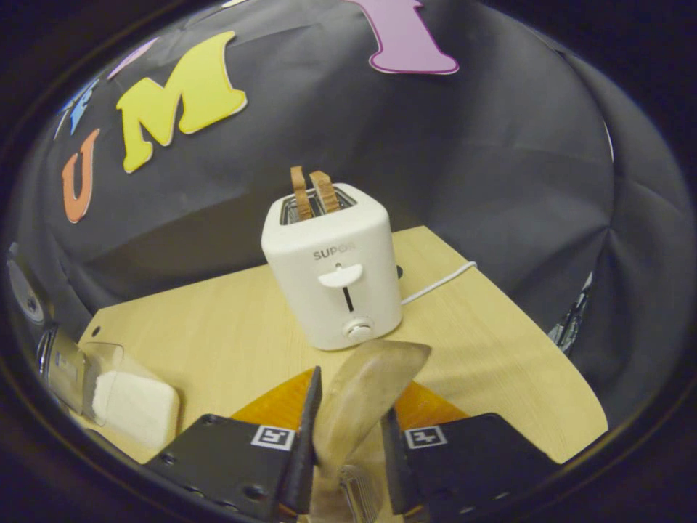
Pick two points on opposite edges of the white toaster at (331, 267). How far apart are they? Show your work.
Physical size ≈ 11.0 cm
Edge pixels: (278, 282), (393, 251)
Apparent size = sqrt((393 - 278)^2 + (282 - 251)^2) = 119 px
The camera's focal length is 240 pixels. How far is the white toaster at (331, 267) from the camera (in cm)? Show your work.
Distance from the camera = focal length * physical size / apparent size = 240 * 11.0 / 119 = 22.2 cm
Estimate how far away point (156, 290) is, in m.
0.524
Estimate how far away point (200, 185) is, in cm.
35.3
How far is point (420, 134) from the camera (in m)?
0.317
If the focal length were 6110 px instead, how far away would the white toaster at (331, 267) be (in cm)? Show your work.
Distance from the camera = focal length * physical size / apparent size = 6110 * 11.0 / 119 = 564.8 cm
